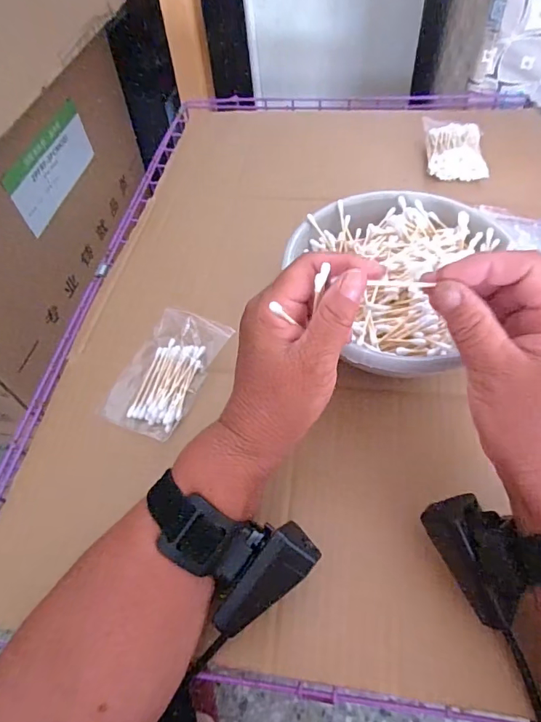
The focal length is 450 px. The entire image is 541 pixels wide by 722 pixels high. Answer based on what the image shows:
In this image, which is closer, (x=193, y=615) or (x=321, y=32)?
(x=193, y=615)

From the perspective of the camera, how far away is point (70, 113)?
2.928 ft

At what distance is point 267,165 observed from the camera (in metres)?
0.582

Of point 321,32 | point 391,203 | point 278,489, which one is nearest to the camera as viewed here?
point 278,489

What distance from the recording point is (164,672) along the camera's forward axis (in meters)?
0.253

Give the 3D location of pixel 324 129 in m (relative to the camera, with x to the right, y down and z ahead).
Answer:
(0.073, -0.313, 0.607)

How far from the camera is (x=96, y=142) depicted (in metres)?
1.019

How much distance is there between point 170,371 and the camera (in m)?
0.383

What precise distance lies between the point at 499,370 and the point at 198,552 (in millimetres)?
189

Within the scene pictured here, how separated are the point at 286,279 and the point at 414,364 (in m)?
0.117

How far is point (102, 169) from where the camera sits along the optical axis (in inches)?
40.67

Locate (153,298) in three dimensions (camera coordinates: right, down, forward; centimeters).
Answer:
(-11.5, -6.1, 44.2)

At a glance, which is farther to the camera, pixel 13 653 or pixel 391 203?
pixel 391 203

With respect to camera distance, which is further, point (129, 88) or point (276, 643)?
point (129, 88)

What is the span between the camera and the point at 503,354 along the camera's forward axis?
228mm

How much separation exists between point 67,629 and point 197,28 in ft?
3.747

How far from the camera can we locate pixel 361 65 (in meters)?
0.881

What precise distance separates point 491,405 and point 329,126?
510mm

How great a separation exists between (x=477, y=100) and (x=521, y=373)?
1.915ft

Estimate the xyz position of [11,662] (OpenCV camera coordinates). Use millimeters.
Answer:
(-137, 160, 239)

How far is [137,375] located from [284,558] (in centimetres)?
19.8

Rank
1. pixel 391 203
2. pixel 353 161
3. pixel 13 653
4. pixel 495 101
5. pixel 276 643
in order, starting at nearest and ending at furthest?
pixel 13 653 < pixel 276 643 < pixel 391 203 < pixel 353 161 < pixel 495 101

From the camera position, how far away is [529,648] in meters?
0.262
